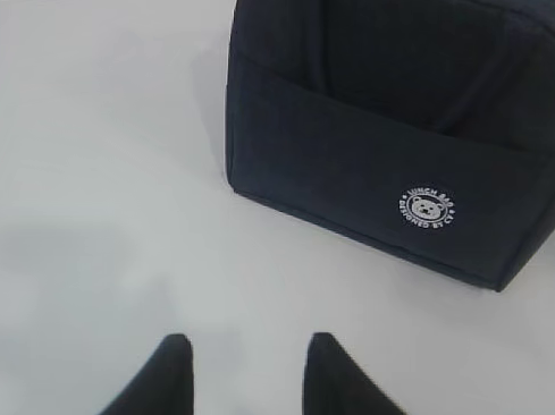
The sideways and vertical offset from the gripper's axis to the lunch bag at (419, 109) is 9.1 cm to the right and 2.5 cm up.
Projected onto the approach axis, the distance from the fingertips to the lunch bag at (419, 109) comes to 19.5 cm.
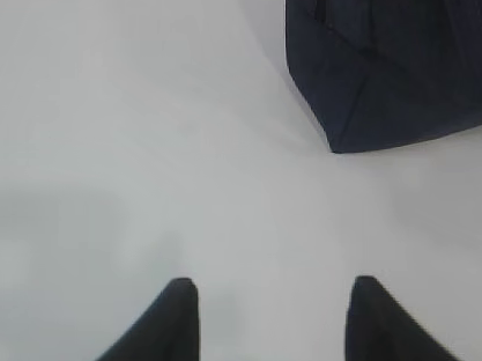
The sideways and vertical offset from the gripper's axis to the lunch bag at (458, 19) is 10.6 cm to the right and 3.5 cm up.
Projected onto the approach axis, the distance from the fingertips to the lunch bag at (458, 19) comes to 22.7 cm.
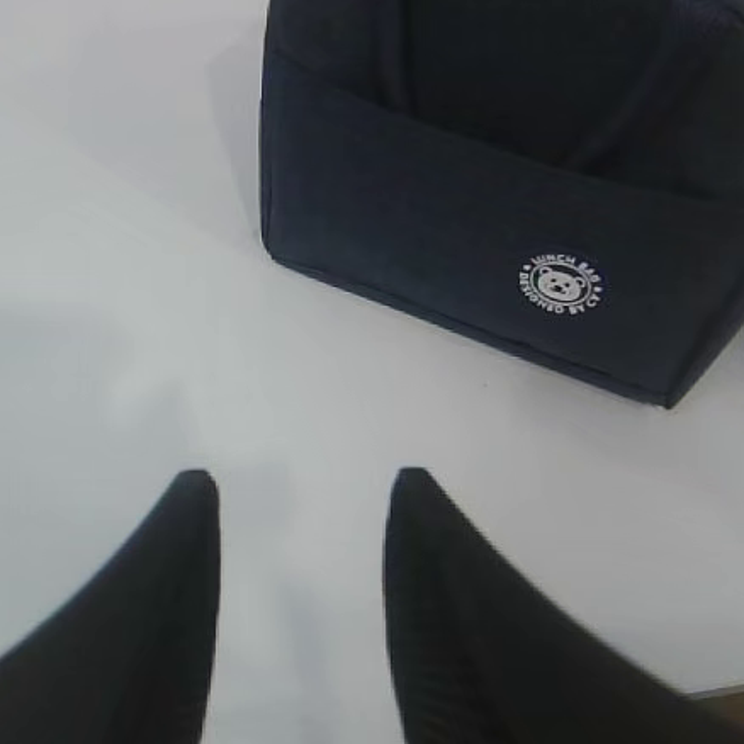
The sideways and vertical offset from the gripper's axis to the bag at (541, 150) is 8.7 cm to the right and 1.9 cm up.
Projected onto the approach axis, the distance from the fingertips to the bag at (541, 150) comes to 19.6 cm.
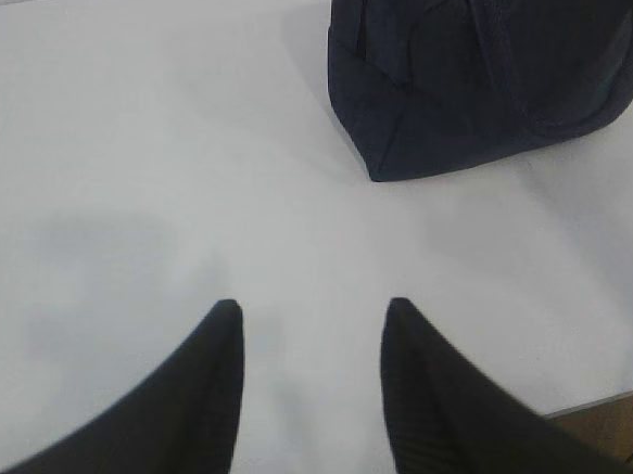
The sideways and vertical offset from the gripper's axis to the lunch bag at (476, 55) is 10.2 cm to the right and 3.5 cm up.
Projected onto the approach axis, the distance from the fingertips to the lunch bag at (476, 55) comes to 23.4 cm.
